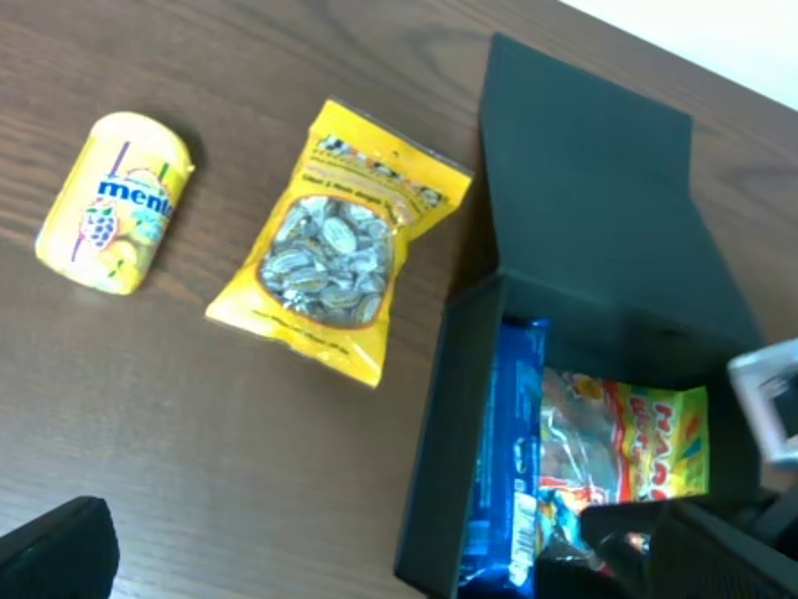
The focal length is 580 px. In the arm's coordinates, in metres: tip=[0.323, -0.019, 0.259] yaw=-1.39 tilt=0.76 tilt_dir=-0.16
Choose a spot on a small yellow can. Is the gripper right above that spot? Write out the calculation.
Small yellow can: pixel (108, 217)
Where the gripper would land: (238, 488)
Offset right in the picture ≈ -0.080 m
Offset up in the picture ≈ 0.137 m
Picture right, in the arm's axes = (cos(yaw), sin(yaw)) = (cos(-1.39), sin(-1.39)) = (0.180, -0.984)
Picture up, in the arm's axes = (-sin(yaw), cos(yaw)) = (0.984, 0.180)
Move = offset right × picture right + offset up × picture up = -0.080 × (0.180, -0.984) + 0.137 × (0.984, 0.180) = (0.120, 0.103) m
New position = tip + move = (0.323, -0.019) + (0.120, 0.103) = (0.443, 0.084) m
Length of the move = √(0.120² + 0.103²) = 0.158 m
Lined up (within 0.02 m)? 0.158 ≥ 0.02, so no
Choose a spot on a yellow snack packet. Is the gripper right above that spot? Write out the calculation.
Yellow snack packet: pixel (375, 189)
Where the gripper would land: (238, 488)
Offset right in the picture ≈ 0.069 m
Offset up in the picture ≈ 0.184 m
Picture right, in the arm's axes = (cos(yaw), sin(yaw)) = (cos(-1.39), sin(-1.39)) = (0.180, -0.984)
Picture up, in the arm's axes = (-sin(yaw), cos(yaw)) = (0.984, 0.180)
Move = offset right × picture right + offset up × picture up = 0.069 × (0.180, -0.984) + 0.184 × (0.984, 0.180) = (0.193, -0.035) m
New position = tip + move = (0.323, -0.019) + (0.193, -0.035) = (0.516, -0.054) m
Length of the move = √(0.193² + (-0.035)²) = 0.196 m
Lined up (within 0.02 m)? 0.196 ≥ 0.02, so no
